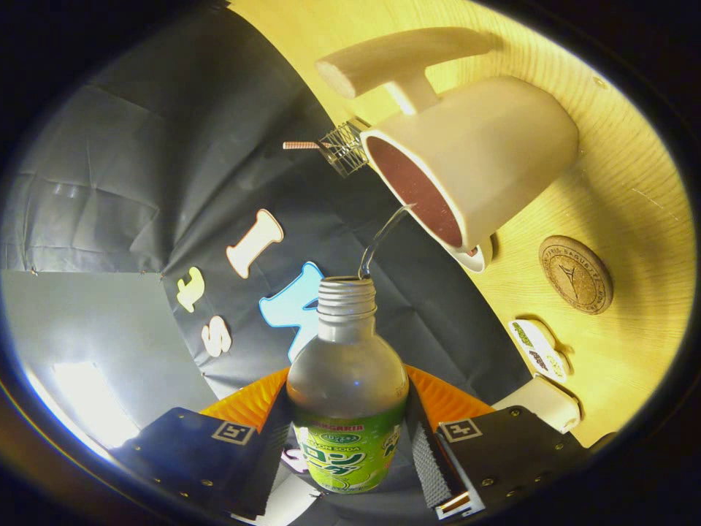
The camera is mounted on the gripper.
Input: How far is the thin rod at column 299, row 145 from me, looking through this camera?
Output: The depth is 36.3 cm.
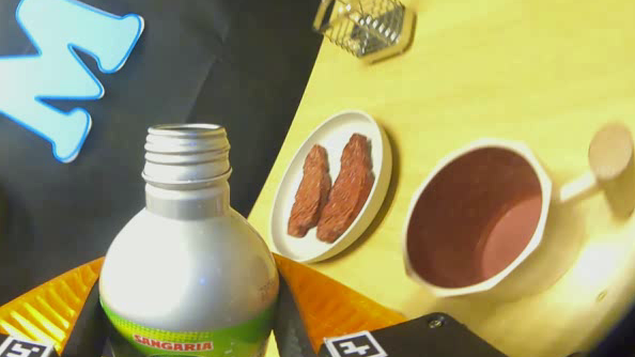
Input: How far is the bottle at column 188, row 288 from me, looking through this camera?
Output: The depth is 9.4 cm.
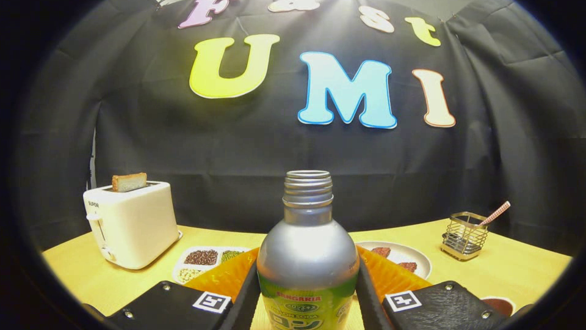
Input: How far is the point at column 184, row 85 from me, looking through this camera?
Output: The depth is 55.1 cm.
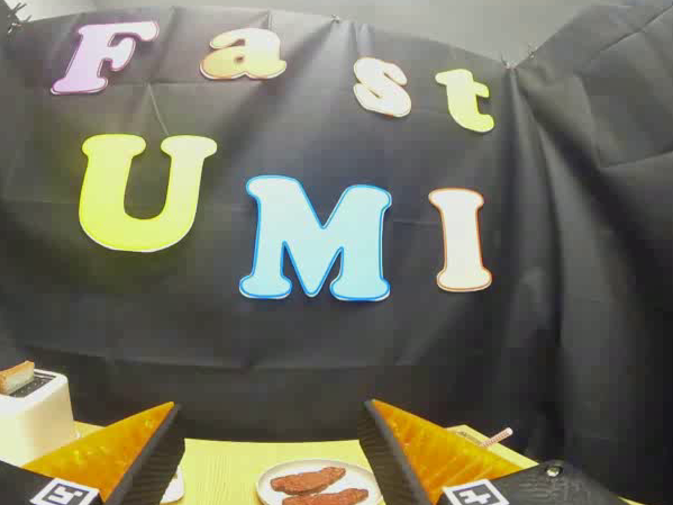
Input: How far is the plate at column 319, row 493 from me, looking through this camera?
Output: The depth is 45.7 cm.
